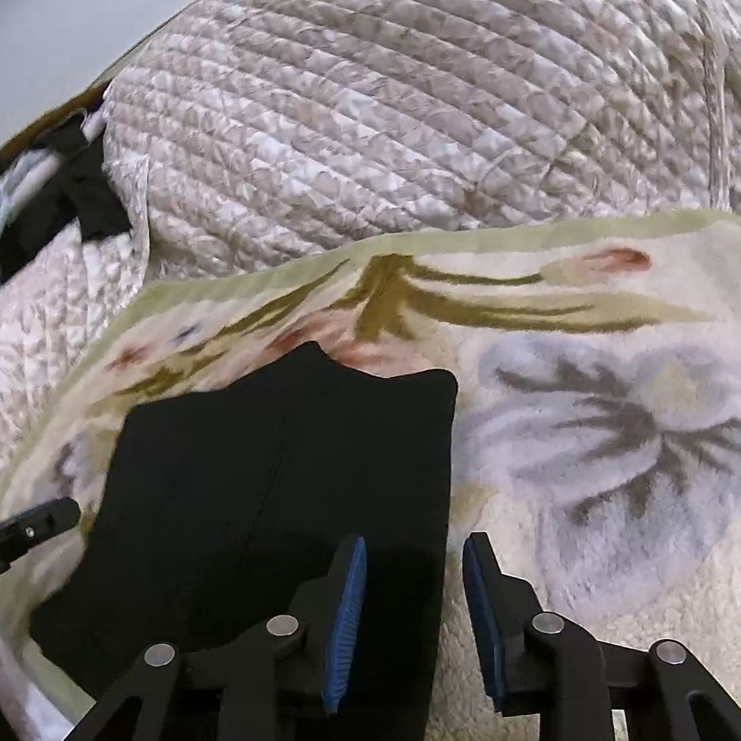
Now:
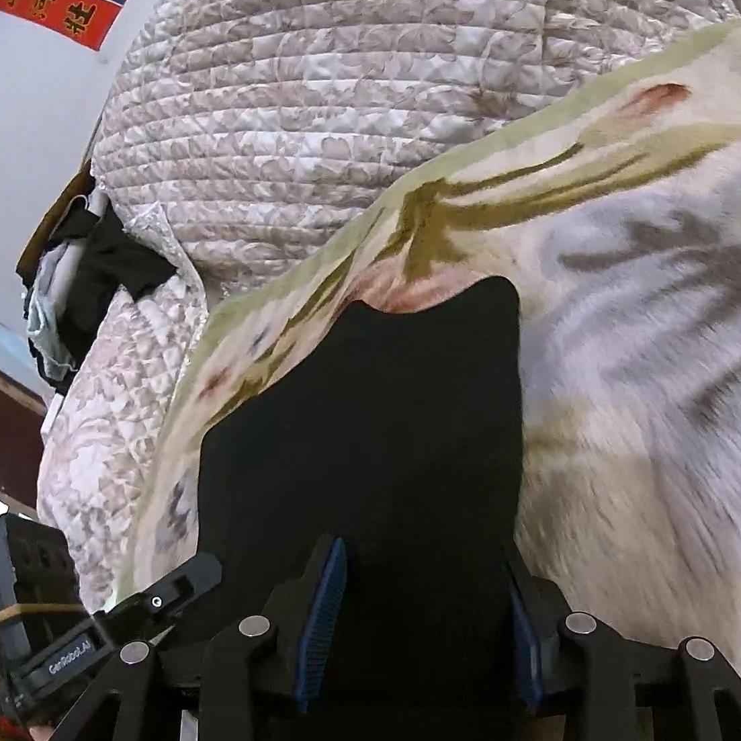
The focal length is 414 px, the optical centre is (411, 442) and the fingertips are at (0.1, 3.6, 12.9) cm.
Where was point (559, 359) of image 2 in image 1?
[478, 450]
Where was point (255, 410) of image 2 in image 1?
[199, 406]
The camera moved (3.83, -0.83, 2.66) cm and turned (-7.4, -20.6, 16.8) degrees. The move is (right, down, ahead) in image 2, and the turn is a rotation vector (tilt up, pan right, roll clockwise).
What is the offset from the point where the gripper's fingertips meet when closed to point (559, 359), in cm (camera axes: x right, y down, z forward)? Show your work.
In image 1: (478, 450)
Lens distortion: too large to triangulate
Estimated depth ~ 13.6 cm
Right of the camera ~ 5.2 cm
Down from the camera ~ -2.9 cm
From the fingertips = (right, down, depth) - fingertips = (5.2, -2.9, 13.6) - (0.1, 3.6, 12.9) = (5.1, -6.5, 0.7) cm
Is that point where the fingertips would close? no
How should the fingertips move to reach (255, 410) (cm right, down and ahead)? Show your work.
In image 1: (199, 406)
Lens distortion: too large to triangulate
Estimated depth ~ 22.4 cm
Right of the camera ~ -8.9 cm
Down from the camera ~ -1.8 cm
From the fingertips = (right, down, depth) - fingertips = (-8.9, -1.8, 22.4) - (0.1, 3.6, 12.9) = (-9.0, -5.4, 9.5) cm
Is that point where the fingertips would close? no
